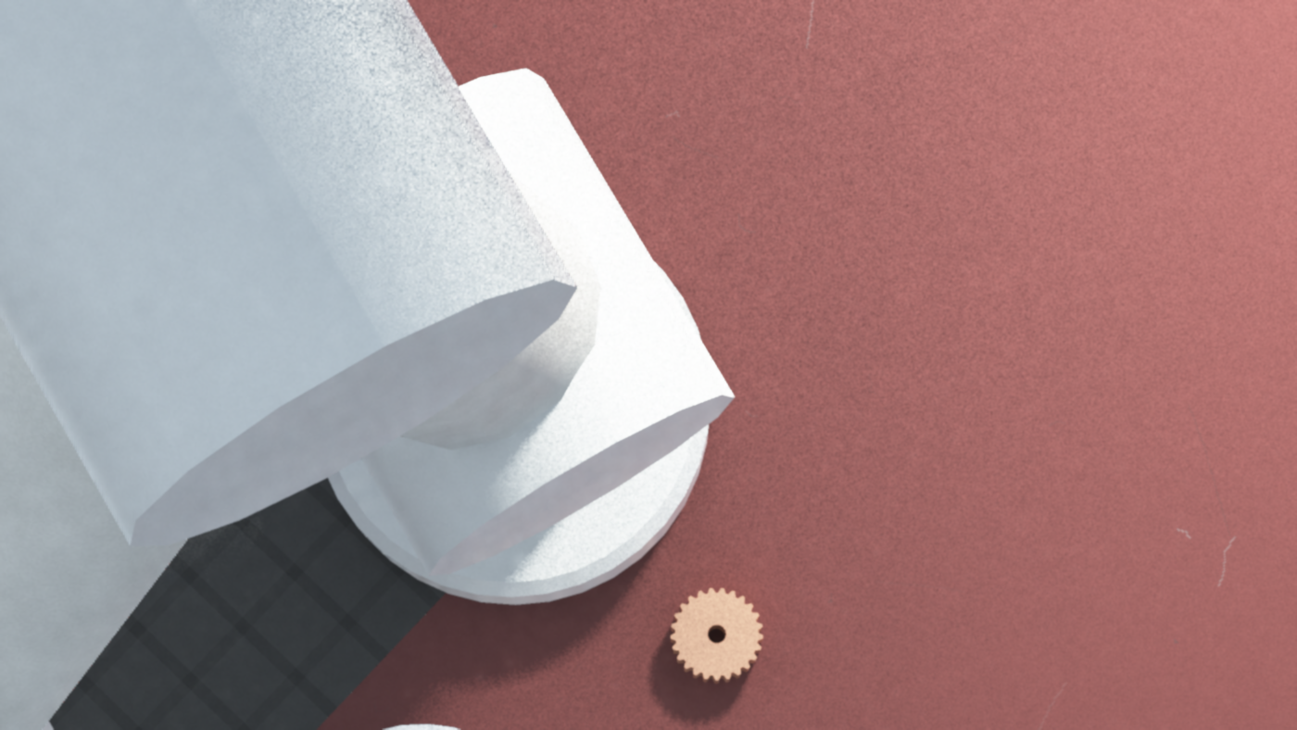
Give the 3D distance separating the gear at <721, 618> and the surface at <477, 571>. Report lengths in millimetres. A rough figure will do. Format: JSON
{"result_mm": 76}
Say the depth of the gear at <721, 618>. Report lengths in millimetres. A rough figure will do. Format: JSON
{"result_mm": 1001}
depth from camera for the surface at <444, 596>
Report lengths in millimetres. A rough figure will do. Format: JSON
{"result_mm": 1019}
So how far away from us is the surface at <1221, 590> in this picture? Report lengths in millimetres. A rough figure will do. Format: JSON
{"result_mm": 1017}
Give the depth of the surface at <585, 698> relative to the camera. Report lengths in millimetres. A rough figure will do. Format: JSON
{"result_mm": 1014}
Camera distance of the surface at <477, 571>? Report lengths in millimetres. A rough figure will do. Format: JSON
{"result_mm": 984}
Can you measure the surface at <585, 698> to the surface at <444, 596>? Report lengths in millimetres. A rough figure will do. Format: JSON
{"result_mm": 54}
